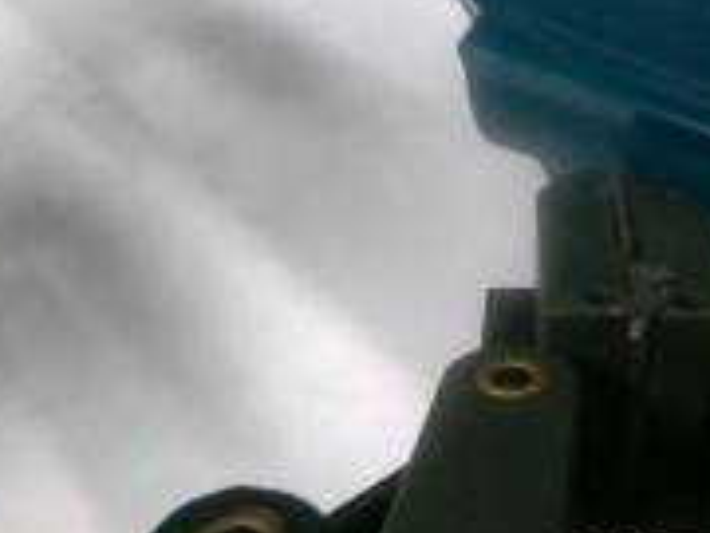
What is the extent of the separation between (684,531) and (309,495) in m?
0.114

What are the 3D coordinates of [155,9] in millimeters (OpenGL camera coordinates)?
(-66, 88, -306)

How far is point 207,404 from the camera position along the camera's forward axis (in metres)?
0.210

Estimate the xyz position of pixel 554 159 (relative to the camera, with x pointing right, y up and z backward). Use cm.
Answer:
(2.7, 1.4, -11.3)

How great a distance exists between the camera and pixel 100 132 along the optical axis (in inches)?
11.20

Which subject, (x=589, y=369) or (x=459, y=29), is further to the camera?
(x=459, y=29)

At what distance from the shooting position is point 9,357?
0.250 m

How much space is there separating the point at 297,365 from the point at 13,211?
126mm

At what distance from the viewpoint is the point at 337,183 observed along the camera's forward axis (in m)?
0.225

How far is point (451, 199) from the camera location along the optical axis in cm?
20.5

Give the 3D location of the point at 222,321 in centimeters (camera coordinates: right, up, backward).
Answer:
(-3.1, -1.3, -22.1)

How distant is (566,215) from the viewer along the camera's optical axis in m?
0.090

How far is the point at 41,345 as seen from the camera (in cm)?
24.7

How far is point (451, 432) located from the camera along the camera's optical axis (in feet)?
0.219

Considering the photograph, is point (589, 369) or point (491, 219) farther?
point (491, 219)

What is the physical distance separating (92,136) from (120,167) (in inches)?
0.84

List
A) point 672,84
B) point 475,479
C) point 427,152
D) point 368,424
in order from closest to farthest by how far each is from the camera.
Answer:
1. point 475,479
2. point 672,84
3. point 368,424
4. point 427,152

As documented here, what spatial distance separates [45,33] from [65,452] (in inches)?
6.80

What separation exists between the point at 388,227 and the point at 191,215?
63 millimetres

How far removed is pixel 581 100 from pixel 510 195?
0.103 meters

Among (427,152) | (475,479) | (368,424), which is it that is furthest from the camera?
(427,152)

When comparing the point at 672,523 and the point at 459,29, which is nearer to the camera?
the point at 672,523

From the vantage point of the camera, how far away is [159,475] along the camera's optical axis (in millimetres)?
207
